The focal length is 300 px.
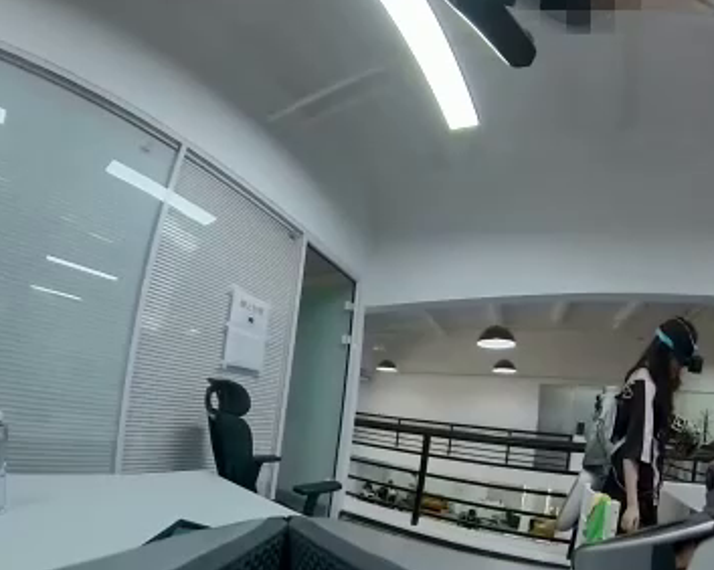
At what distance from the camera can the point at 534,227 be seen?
101.73 inches

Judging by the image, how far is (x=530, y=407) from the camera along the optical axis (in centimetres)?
372.0

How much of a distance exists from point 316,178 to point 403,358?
3.053 m

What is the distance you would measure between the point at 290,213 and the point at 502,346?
3.029 meters

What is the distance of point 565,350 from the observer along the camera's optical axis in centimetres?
383.5

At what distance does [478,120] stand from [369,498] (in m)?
3.239

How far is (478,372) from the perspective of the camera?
4.053 meters

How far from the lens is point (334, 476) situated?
2382 mm

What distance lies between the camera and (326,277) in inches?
115.18

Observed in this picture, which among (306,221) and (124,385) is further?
(306,221)

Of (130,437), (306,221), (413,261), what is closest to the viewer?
(130,437)

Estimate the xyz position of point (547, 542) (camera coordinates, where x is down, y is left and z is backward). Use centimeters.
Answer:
(213.0, -189.8, -202.7)

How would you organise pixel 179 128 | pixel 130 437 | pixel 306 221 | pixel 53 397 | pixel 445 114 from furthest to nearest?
pixel 306 221 > pixel 445 114 > pixel 179 128 > pixel 130 437 > pixel 53 397

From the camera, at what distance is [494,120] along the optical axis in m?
2.596

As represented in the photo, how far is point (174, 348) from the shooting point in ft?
4.204

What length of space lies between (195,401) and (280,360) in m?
0.701

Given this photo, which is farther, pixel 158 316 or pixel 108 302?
pixel 158 316

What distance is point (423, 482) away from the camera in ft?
7.409

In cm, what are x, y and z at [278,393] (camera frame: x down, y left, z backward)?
(70.1, 50.7, -186.4)

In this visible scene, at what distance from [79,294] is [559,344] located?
4.901 m

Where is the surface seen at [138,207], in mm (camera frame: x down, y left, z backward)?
(-430, 996, -1251)

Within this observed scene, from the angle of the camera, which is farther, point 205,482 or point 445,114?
point 445,114

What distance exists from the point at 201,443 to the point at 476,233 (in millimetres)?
2737
